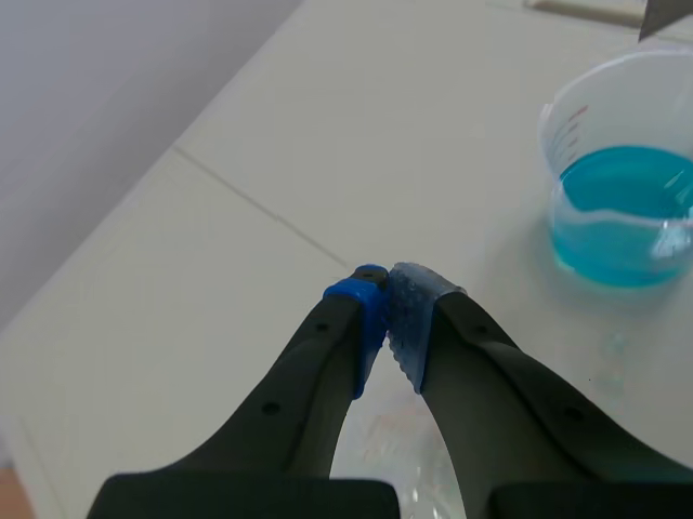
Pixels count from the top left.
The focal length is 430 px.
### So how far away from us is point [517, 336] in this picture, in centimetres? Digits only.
24.4

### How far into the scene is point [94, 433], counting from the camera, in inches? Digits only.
12.4

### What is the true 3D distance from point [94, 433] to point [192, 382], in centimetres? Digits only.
8.8

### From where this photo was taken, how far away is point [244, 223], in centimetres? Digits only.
35.5

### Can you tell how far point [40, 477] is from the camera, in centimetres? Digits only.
31.3

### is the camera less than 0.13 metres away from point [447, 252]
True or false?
False.

